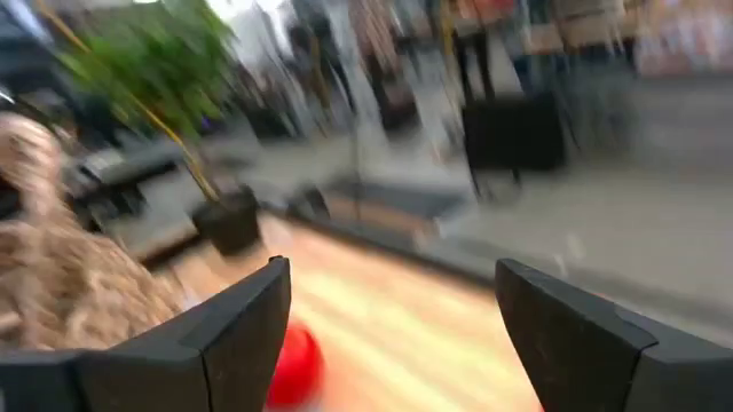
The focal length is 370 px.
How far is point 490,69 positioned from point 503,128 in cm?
93.8

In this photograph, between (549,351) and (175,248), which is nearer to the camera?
(549,351)

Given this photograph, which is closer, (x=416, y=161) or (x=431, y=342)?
(x=431, y=342)

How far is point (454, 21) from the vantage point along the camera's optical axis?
9.766ft

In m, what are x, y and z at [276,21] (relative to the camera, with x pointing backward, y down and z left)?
(-4.581, -2.339, 1.086)

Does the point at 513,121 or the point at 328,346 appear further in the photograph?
the point at 513,121

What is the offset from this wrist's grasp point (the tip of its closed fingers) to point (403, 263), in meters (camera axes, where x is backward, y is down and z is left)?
(-0.413, 0.059, -0.046)

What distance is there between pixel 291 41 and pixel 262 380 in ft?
16.92

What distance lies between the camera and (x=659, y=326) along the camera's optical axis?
2.54 inches

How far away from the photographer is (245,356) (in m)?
0.07

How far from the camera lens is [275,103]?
16.630ft

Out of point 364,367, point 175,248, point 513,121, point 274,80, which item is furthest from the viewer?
point 274,80

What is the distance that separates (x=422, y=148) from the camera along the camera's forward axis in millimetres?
3728

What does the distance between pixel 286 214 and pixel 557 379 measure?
712 mm

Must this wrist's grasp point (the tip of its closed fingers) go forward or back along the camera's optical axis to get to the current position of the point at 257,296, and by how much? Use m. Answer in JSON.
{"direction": "back", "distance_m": 0.031}

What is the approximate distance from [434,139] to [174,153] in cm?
317.5

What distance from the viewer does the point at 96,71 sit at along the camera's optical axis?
1.760 feet

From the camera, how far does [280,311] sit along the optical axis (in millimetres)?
92

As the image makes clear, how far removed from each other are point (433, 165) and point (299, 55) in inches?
103.34

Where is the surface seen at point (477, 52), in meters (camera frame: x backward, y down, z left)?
(-3.070, -1.309, -0.944)

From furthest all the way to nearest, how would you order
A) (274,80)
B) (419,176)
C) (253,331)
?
(274,80), (419,176), (253,331)

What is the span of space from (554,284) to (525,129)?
2607 mm

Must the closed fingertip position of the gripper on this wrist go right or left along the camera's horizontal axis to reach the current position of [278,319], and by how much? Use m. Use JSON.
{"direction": "left", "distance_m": 0.032}

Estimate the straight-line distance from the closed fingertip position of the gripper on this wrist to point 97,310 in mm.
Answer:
217

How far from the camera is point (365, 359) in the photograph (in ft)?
1.25

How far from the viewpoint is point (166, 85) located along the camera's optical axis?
52.7 cm

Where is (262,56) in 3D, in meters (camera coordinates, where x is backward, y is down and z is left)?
(-4.785, -1.978, 1.311)
